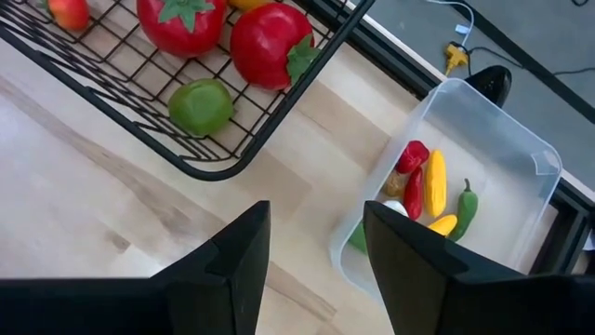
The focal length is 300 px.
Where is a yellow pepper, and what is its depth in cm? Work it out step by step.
Location: (434, 190)
Edge pixels: (436, 150), (436, 217)
Apparent span = 217 − 150 = 67 px
Physical span ≈ 6.5 cm
Depth = focal length × physical span / apparent span = 300 × 6.5 / 67 = 29.1 cm
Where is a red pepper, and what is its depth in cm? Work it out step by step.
Location: (416, 154)
Edge pixels: (404, 173), (422, 143)
Apparent span = √((422 − 404)² + (173 − 143)²) = 35 px
Physical span ≈ 3.3 cm
Depth = focal length × physical span / apparent span = 300 × 3.3 / 35 = 28.3 cm
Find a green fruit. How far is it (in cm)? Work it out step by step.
Location: (199, 103)
Edge pixels: (171, 117), (230, 98)
Apparent span = √((230 − 171)² + (117 − 98)²) = 62 px
Physical span ≈ 4.9 cm
Depth = focal length × physical span / apparent span = 300 × 4.9 / 62 = 23.7 cm
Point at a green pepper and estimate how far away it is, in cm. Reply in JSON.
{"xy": [468, 198], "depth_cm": 28.9}
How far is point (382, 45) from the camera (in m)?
0.300
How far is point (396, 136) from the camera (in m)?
0.288
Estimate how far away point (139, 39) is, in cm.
27.7
